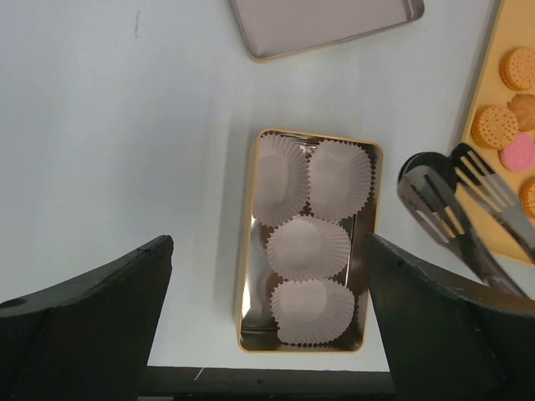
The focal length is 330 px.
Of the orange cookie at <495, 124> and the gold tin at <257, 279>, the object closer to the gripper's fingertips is the gold tin.
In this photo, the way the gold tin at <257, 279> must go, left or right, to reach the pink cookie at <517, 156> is right.
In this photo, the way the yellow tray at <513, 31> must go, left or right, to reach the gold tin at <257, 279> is left.
